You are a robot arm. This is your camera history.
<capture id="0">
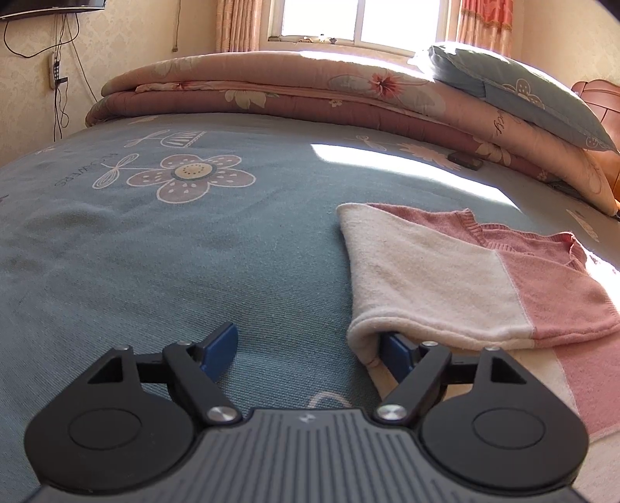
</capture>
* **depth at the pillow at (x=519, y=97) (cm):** 51.4
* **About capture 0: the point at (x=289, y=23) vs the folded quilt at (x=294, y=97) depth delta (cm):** 112.2
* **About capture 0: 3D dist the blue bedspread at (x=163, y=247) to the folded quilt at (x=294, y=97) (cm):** 66.1
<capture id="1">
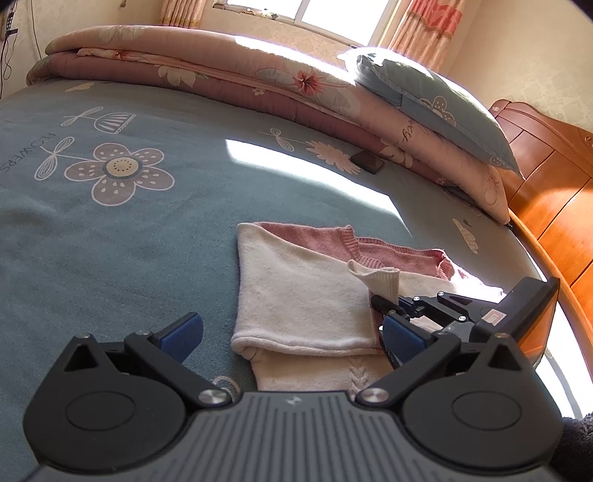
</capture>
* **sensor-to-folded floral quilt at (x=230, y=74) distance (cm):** 66.1
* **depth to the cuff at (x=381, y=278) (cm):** 27.8
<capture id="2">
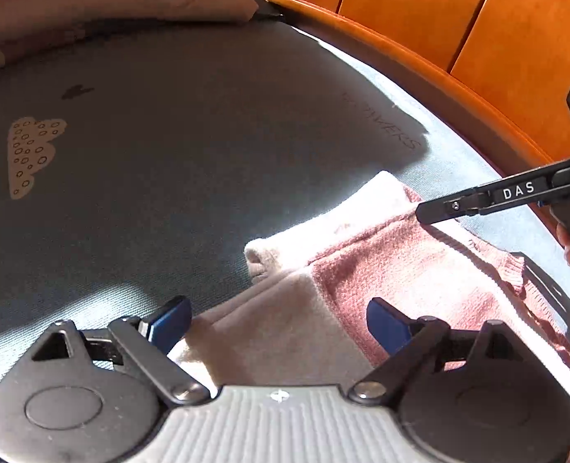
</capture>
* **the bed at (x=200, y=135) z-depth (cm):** 26.1
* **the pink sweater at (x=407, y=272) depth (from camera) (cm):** 20.2
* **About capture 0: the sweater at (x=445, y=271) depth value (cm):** 20.5
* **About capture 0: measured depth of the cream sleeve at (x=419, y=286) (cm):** 17.3
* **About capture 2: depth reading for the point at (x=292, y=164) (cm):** 26.3
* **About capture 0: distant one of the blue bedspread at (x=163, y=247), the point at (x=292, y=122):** point at (x=292, y=122)
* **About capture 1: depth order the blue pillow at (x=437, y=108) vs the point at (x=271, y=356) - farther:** blue pillow at (x=437, y=108)
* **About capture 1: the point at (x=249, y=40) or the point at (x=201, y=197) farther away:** point at (x=249, y=40)
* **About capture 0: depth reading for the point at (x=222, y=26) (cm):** 167.6
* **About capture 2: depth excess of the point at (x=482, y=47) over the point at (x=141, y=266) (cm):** 15.8
